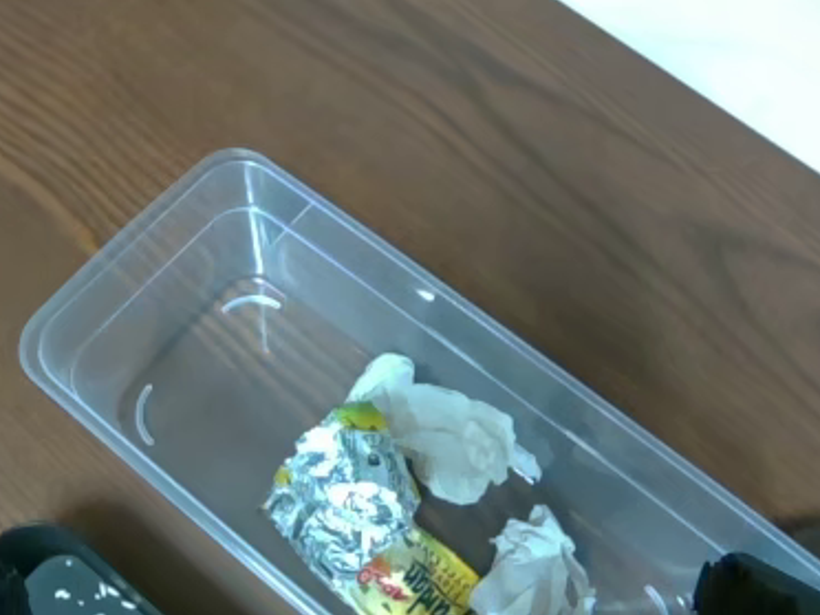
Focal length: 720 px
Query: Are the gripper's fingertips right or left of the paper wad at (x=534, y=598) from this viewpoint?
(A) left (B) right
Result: A
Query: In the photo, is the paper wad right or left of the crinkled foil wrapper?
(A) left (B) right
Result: B
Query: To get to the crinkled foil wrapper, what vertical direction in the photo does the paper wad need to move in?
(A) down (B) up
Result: B
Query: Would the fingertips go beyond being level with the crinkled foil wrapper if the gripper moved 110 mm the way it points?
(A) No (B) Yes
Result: A
